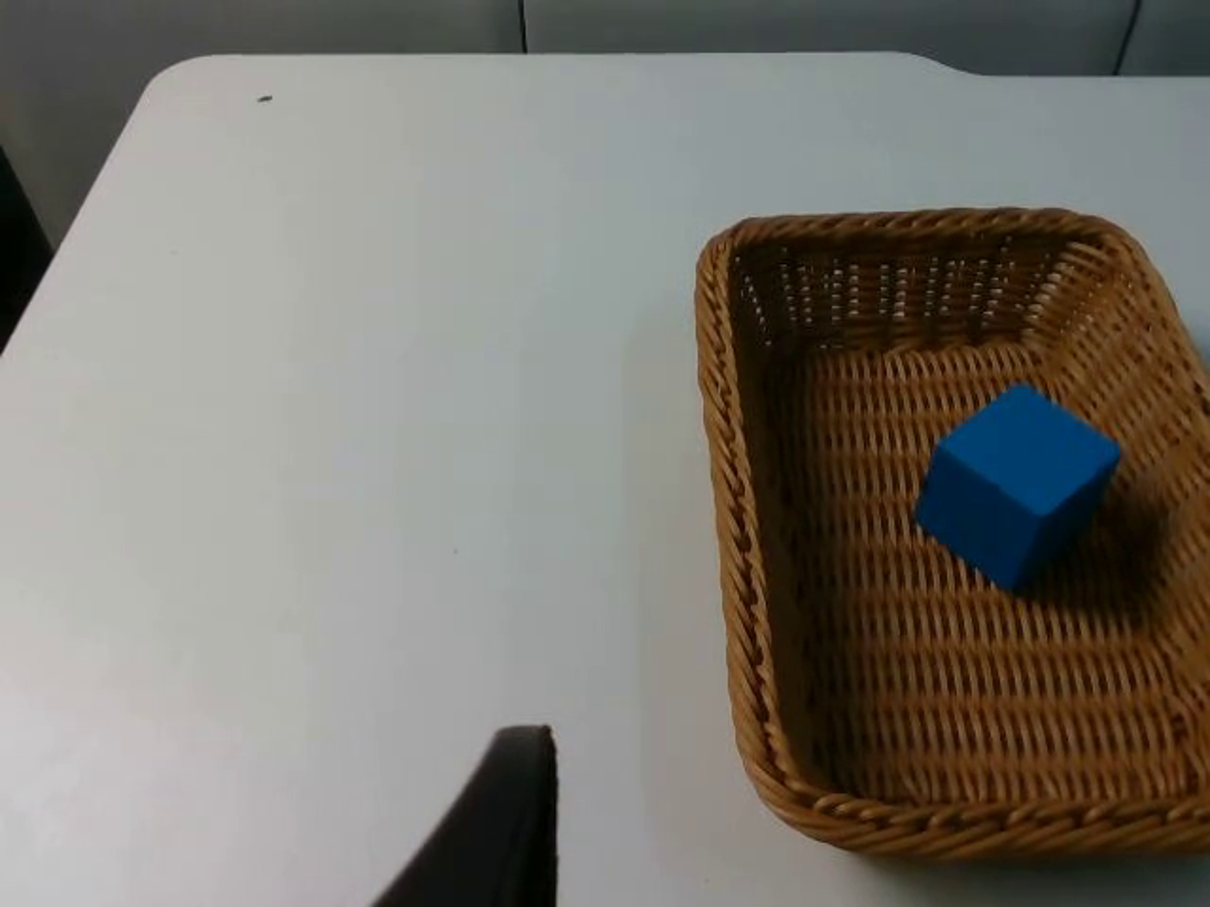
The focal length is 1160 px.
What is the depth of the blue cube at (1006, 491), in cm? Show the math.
Real size ≈ 6.9 cm
Endpoints: (960, 554), (1068, 411)
Apparent size = √((1068 − 960)² + (554 − 411)²) = 179 px
Distance = focal length × real size / apparent size = 1160 × 6.9 / 179 = 44.7 cm
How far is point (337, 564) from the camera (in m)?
0.493
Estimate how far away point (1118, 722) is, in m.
0.425
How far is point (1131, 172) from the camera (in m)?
0.663
